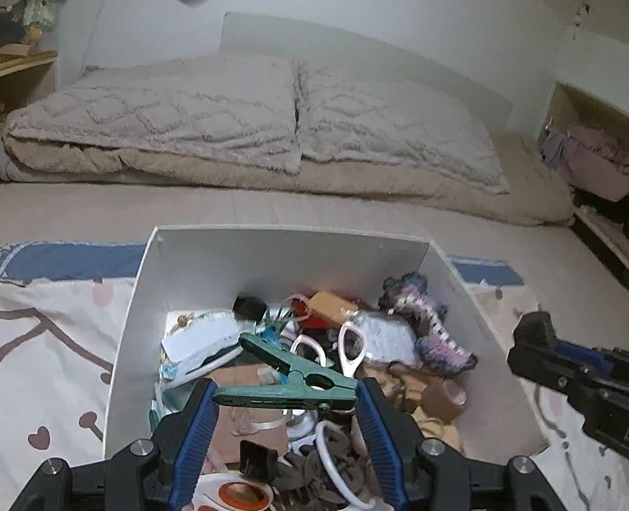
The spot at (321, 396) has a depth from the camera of 108 millimeters.
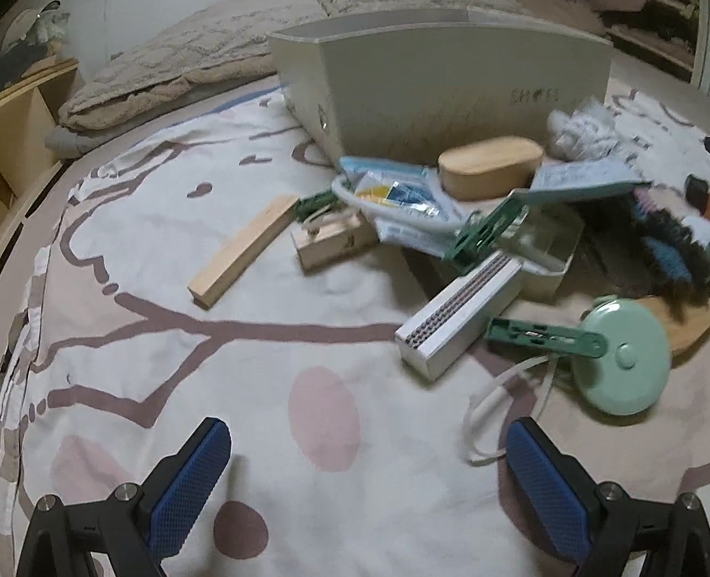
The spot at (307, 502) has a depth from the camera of 100 millimeters.
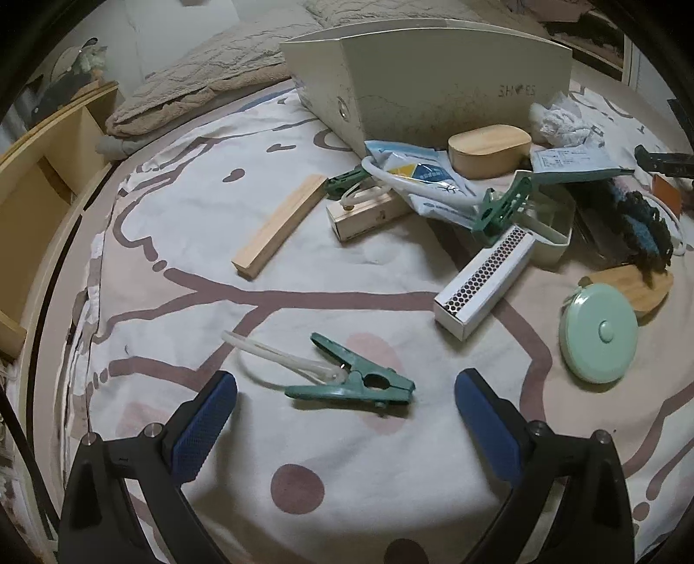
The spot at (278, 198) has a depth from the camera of 200 millimeters.
